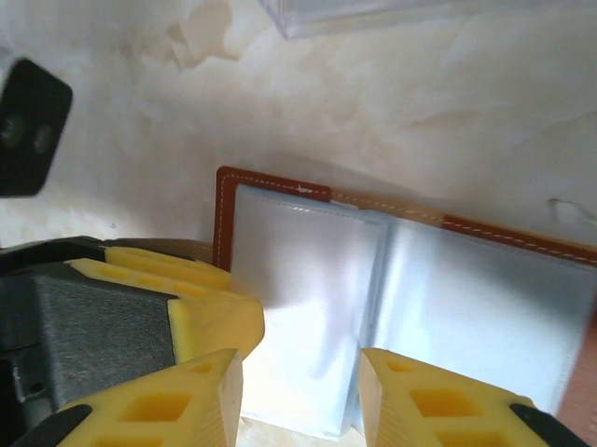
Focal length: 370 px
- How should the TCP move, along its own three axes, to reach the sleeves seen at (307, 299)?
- right: 0.3 cm, down: 2.1 cm, forward: 5.6 cm
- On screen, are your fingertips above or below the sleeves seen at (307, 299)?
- below
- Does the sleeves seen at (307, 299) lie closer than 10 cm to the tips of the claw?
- yes
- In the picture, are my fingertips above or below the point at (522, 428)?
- above
